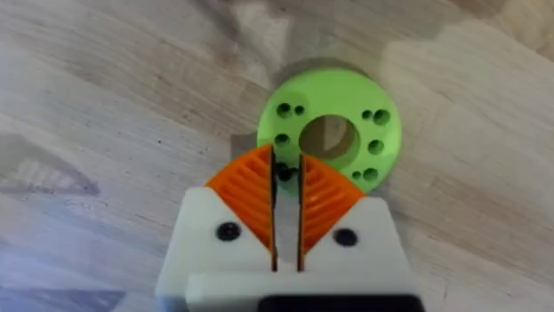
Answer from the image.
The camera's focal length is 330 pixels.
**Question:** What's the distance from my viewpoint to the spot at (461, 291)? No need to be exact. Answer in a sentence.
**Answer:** I'd estimate 27 centimetres.

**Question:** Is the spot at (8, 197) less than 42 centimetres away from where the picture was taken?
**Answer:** yes

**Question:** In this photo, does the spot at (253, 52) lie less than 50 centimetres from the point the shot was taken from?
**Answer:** yes

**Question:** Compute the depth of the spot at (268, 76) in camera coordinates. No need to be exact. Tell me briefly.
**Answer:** Maybe 20 centimetres.

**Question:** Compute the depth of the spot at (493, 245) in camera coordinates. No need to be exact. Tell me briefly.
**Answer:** Close to 25 centimetres.

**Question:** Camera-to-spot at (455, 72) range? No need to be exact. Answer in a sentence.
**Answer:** The spot at (455, 72) sits about 20 centimetres away.

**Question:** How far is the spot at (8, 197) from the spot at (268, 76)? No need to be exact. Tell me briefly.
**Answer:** Best guess: 21 centimetres.

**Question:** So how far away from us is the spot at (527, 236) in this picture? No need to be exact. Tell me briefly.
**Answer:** 25 centimetres or so.

